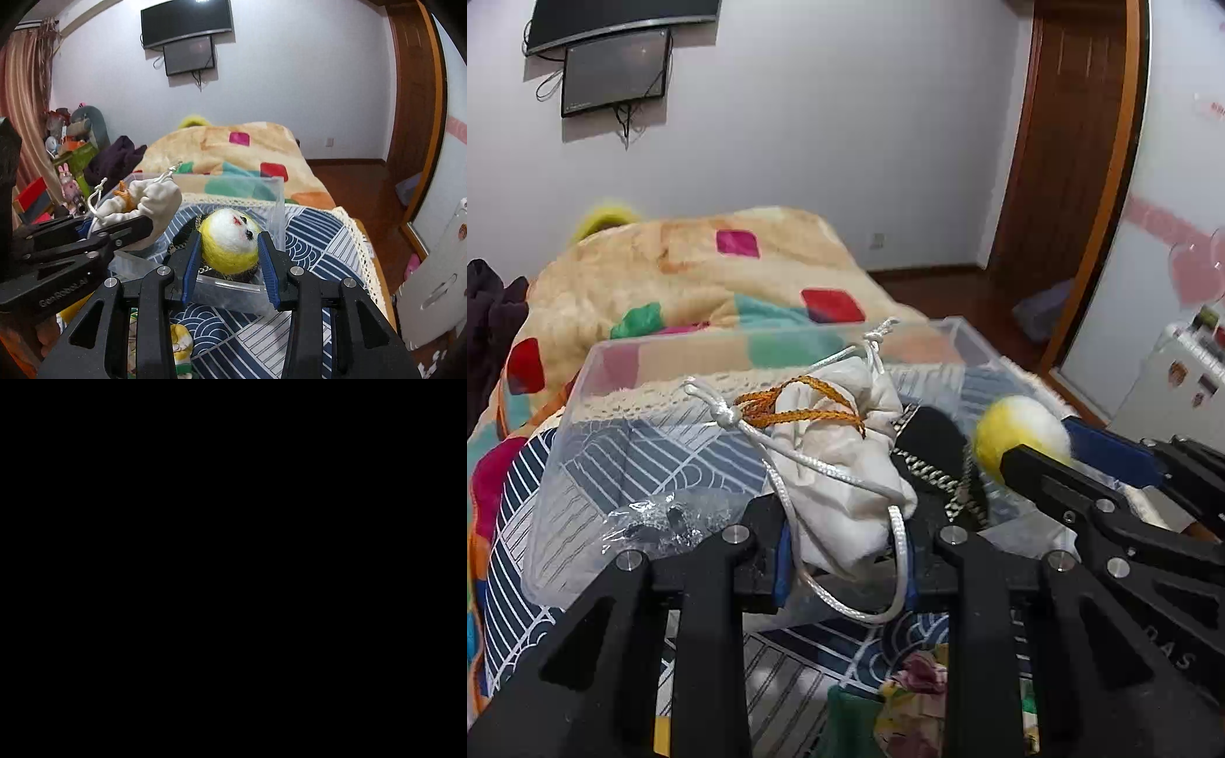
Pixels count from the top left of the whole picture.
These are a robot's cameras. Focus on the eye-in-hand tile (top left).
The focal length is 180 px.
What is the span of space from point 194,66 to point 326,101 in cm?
116.7

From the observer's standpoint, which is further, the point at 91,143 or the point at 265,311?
the point at 91,143

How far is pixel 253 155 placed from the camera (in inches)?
24.53

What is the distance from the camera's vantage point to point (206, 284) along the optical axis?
0.411 ft

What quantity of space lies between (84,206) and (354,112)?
2294mm

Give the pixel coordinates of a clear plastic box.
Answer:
[277, 204]

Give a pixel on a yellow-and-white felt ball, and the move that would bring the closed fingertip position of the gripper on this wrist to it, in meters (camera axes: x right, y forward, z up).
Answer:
(231, 242), offset (0.001, -0.024, 0.008)

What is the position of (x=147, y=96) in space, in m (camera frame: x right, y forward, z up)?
(-0.706, 1.308, 0.851)

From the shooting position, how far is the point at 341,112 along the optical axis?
1.348m

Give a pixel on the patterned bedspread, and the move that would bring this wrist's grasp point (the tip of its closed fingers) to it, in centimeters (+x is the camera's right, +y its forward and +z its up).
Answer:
[315, 248], offset (11.5, 8.2, -3.5)

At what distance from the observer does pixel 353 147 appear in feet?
5.094

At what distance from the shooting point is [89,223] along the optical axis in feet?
0.409

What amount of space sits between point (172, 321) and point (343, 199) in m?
1.459

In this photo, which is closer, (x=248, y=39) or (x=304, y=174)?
(x=304, y=174)

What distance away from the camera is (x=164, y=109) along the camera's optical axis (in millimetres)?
1386

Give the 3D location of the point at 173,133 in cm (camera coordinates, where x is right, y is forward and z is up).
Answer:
(-26.1, 81.0, 28.8)

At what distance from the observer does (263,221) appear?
0.276 meters

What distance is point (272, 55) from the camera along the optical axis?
1.115m

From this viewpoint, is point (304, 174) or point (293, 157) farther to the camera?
point (293, 157)

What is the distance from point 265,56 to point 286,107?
1.591 ft
